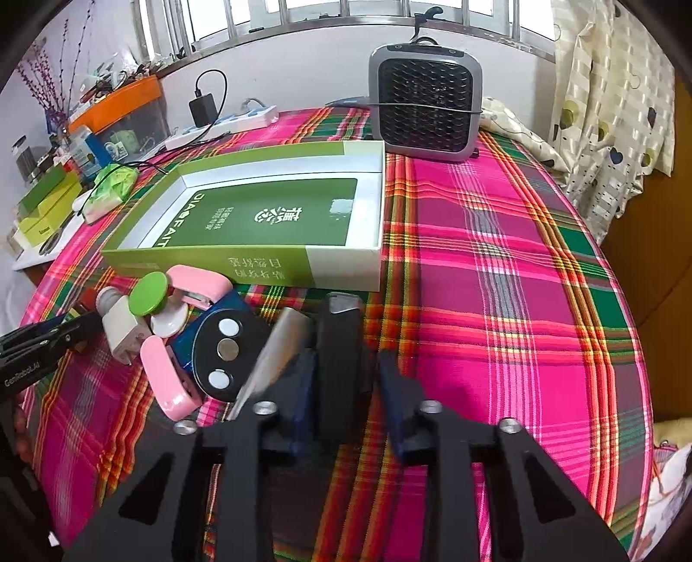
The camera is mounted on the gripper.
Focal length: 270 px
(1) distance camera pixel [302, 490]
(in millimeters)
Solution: 92
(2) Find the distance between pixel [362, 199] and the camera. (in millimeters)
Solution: 211
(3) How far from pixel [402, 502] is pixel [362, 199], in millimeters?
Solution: 209
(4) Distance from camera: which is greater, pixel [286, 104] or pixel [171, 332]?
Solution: pixel [286, 104]
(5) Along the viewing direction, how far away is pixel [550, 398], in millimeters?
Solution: 101
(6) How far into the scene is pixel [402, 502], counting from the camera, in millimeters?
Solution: 85
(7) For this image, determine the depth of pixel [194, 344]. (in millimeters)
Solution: 111
